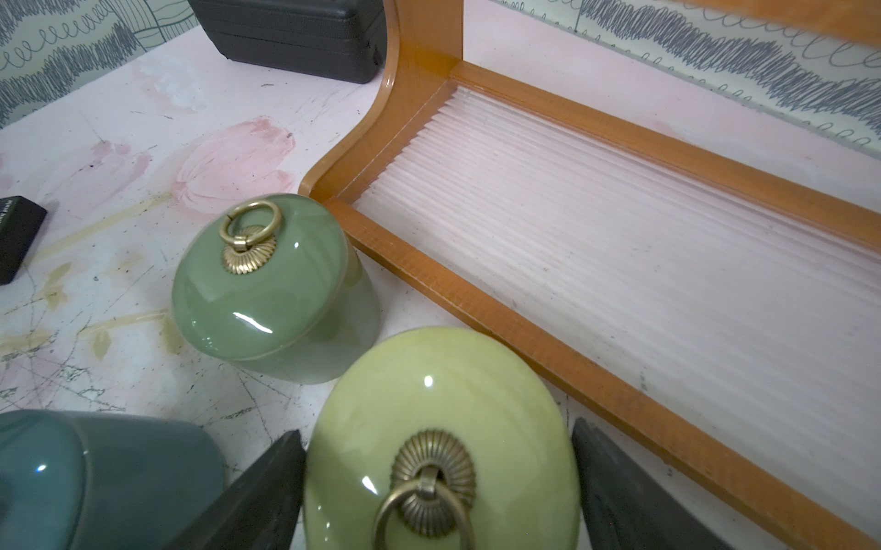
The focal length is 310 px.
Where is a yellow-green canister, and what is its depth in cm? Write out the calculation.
Position in the image: (443, 396)
Endpoints: (311, 438), (570, 438)
Apparent span = 570 - 311 = 259 px
True span ≈ 7.5 cm
Distance from the camera = focal length · true span / apparent span = 310 · 7.5 / 259 = 9.0 cm
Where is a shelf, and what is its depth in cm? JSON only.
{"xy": [476, 305], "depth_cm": 17.4}
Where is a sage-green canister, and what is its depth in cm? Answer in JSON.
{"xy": [266, 285], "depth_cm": 11.9}
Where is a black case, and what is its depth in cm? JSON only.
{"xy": [295, 33], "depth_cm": 28.1}
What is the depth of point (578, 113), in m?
0.241
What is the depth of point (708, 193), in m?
0.218
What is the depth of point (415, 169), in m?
0.251
